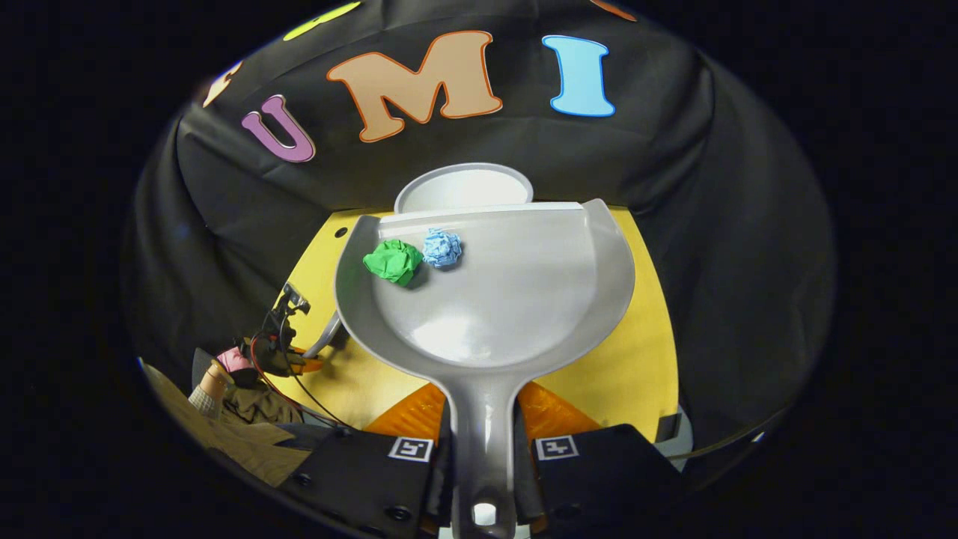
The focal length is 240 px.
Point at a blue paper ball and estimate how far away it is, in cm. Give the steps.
Location: (442, 248)
Edges: (423, 242), (461, 257)
Size in pixels = √((461 − 423)² + (257 − 242)²) = 41 px
True size ≈ 3.1 cm
Distance from the camera = focal length × true size ÷ size in pixels = 240 × 3.1 ÷ 41 = 18.1 cm
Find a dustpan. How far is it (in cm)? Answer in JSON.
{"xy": [509, 299], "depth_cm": 15.6}
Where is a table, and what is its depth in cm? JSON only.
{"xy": [636, 359], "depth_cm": 36.1}
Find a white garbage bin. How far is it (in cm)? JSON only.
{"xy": [463, 187], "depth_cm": 43.5}
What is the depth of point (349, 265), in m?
0.15
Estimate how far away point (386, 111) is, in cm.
37.4
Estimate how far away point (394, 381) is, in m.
0.40
